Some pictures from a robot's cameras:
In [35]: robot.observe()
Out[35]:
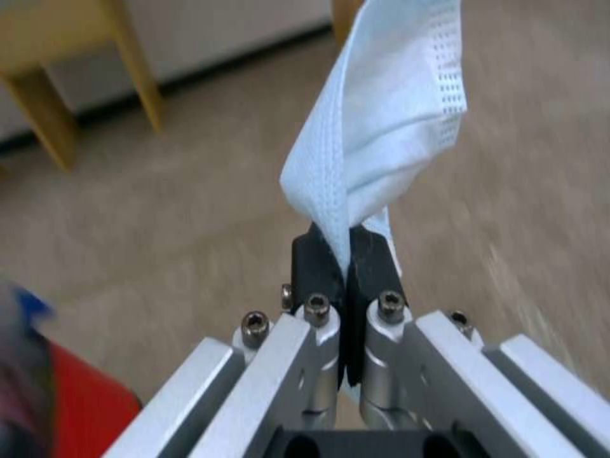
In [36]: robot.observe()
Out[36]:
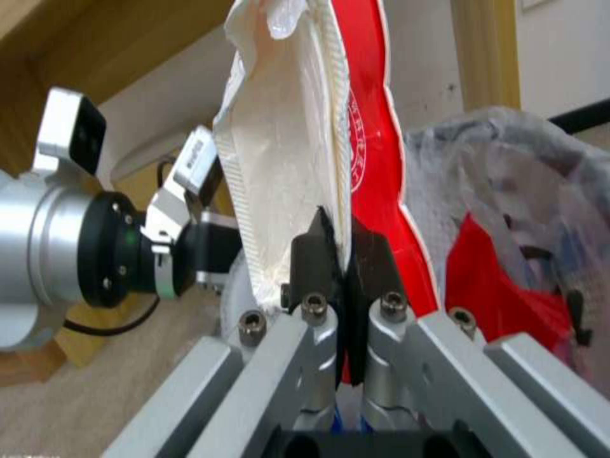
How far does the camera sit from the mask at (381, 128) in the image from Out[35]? 11.6 centimeters
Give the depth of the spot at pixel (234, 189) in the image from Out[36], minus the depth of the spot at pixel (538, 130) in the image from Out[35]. -61.3 centimeters
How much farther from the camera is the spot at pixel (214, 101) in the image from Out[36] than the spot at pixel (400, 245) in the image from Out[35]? 47.7 centimeters
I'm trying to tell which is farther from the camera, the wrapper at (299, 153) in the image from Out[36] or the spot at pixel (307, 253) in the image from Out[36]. the wrapper at (299, 153) in the image from Out[36]
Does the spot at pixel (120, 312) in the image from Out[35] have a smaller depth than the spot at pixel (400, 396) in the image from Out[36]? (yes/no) no
